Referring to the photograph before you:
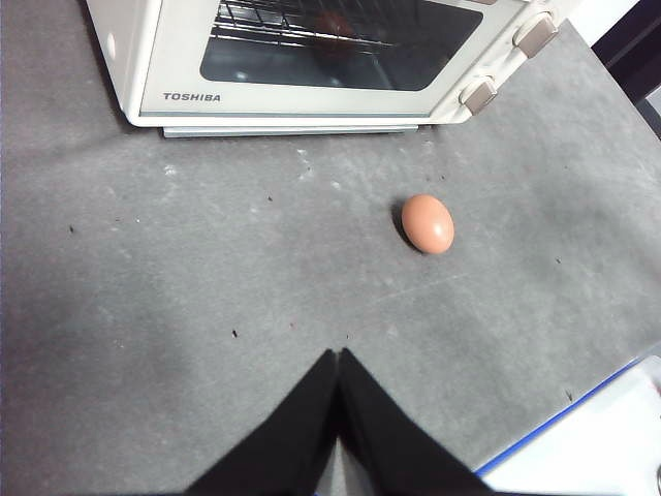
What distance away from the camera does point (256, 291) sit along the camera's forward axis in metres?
0.35

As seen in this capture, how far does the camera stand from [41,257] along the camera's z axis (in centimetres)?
28.9

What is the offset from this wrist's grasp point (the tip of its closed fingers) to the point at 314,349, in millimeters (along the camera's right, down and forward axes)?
(-19, 45, 223)

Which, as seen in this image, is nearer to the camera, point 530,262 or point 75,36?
point 75,36

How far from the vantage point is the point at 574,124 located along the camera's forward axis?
2.461 feet

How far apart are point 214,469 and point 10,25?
1.388 feet

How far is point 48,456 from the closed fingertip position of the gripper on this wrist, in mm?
209

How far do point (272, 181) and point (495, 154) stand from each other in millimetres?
326

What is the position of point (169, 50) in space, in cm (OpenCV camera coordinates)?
(-10.3, -12.2, 29.0)

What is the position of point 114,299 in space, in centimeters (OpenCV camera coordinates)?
(-14.1, 3.2, 29.7)

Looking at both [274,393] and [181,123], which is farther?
[181,123]

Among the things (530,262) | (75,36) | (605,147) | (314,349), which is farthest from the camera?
(605,147)

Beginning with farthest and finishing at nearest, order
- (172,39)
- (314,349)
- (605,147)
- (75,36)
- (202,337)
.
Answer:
(605,147)
(75,36)
(314,349)
(202,337)
(172,39)

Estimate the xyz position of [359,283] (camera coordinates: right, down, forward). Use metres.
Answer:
(0.018, 0.030, 0.395)

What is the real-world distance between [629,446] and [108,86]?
0.56m

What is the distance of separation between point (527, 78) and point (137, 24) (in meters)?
0.65

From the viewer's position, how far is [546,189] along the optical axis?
2.006 feet

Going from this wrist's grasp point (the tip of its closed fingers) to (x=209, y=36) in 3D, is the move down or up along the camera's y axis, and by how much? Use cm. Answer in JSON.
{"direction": "up", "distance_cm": 16.1}

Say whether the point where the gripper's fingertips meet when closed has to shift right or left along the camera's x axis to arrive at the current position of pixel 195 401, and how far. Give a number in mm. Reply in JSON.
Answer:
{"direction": "left", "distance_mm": 89}

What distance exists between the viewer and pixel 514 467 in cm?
37.5

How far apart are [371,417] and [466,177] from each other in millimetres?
494

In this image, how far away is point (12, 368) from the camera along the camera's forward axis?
0.837ft

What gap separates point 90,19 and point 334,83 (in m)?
0.21

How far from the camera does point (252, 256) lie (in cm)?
35.9

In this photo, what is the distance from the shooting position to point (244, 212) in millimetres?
376

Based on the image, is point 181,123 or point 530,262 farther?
point 530,262

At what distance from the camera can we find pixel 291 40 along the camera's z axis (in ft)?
1.06
